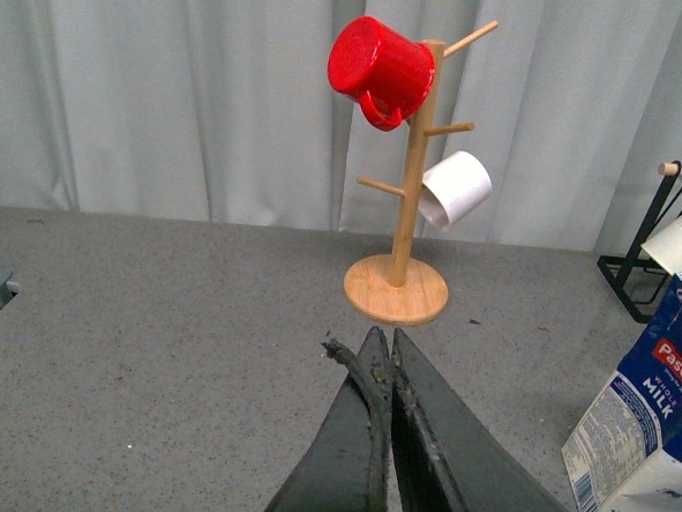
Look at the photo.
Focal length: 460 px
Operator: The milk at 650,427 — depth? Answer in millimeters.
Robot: 309 mm
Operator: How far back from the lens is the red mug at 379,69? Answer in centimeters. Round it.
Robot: 38 cm
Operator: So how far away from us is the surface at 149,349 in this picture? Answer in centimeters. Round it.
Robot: 47 cm
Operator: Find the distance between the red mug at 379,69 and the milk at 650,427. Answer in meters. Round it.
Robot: 0.33 m
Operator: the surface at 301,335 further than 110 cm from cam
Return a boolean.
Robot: False
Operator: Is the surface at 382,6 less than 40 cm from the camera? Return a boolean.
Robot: False
